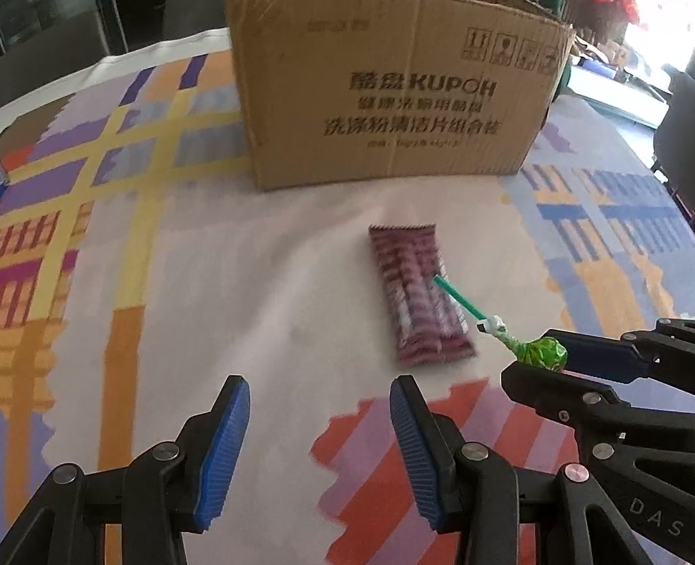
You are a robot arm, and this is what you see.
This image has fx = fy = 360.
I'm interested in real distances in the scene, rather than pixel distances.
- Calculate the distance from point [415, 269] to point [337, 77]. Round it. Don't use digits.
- Thirteen centimetres
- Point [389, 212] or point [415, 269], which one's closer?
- Point [415, 269]
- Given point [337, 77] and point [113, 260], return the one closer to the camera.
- Point [337, 77]
